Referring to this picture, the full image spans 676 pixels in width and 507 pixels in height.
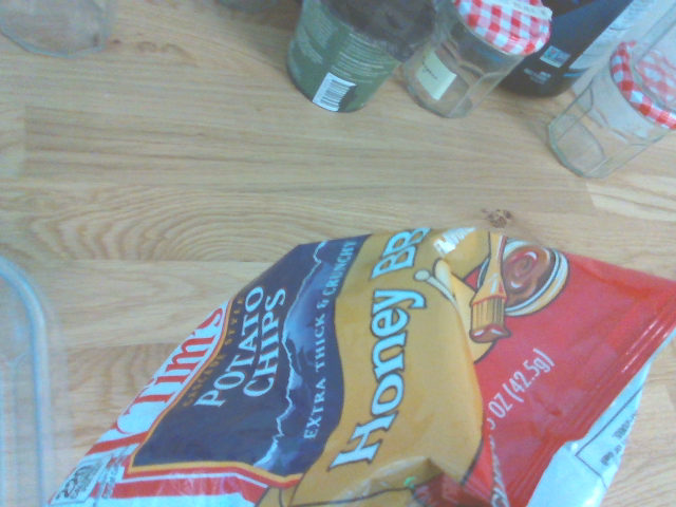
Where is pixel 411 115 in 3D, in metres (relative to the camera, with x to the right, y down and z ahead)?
(0.057, -0.105, 0.509)

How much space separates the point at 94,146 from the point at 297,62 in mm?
157

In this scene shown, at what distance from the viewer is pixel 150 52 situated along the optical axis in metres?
0.426

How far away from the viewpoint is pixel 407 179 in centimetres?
47.2

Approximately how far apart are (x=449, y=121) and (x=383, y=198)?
0.379 ft

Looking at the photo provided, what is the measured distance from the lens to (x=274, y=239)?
1.296 feet

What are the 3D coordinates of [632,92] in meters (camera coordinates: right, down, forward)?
(0.220, -0.117, 0.487)

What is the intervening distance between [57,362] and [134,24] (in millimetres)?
238

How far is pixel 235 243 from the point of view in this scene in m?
0.382

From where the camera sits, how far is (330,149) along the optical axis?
1.488 feet

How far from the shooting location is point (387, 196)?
45.4 centimetres

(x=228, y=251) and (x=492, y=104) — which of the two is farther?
(x=492, y=104)

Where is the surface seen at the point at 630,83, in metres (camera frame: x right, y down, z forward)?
(0.219, -0.123, 0.487)

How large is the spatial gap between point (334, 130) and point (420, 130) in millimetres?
79

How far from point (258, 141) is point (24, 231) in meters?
0.157

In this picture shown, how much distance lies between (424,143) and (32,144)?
0.276 meters

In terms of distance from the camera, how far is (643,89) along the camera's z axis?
485 mm

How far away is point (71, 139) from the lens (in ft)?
1.214

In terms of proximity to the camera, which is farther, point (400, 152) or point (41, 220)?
point (400, 152)

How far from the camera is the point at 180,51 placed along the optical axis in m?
0.438

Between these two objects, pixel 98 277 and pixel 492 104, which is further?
pixel 492 104
